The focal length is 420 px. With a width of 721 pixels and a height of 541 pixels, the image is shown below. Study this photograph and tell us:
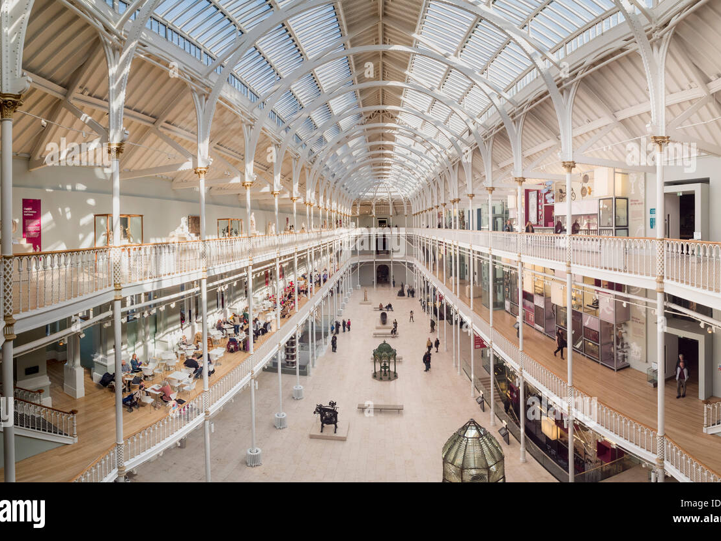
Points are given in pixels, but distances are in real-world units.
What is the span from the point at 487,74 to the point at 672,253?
1437 cm

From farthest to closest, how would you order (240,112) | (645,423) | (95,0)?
(240,112), (645,423), (95,0)

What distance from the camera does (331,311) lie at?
44394 mm

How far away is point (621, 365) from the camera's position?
1691cm

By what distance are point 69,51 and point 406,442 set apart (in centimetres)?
1778

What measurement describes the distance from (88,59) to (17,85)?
7.62 m

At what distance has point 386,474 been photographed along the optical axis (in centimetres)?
1550

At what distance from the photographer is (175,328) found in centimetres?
2226

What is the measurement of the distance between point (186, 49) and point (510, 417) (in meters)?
20.9

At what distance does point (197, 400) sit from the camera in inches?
515

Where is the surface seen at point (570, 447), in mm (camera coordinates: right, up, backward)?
(6593, -5543, -12945)

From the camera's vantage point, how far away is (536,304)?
23743 mm

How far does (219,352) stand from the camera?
18.3 meters

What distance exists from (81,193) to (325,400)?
15.1m

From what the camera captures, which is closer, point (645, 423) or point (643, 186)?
point (645, 423)

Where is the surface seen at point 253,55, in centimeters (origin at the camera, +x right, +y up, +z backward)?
(-467, 935, -1829)

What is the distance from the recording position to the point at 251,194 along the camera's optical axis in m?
33.5

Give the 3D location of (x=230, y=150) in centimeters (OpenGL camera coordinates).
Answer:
(-734, 681, -2388)

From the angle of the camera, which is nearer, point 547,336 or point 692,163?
point 692,163

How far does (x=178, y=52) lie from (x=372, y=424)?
54.8 feet

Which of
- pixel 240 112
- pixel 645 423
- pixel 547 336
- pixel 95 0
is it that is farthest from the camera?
pixel 547 336

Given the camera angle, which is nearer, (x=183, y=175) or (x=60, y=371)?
(x=60, y=371)

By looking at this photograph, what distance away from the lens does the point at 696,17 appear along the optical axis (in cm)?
1019
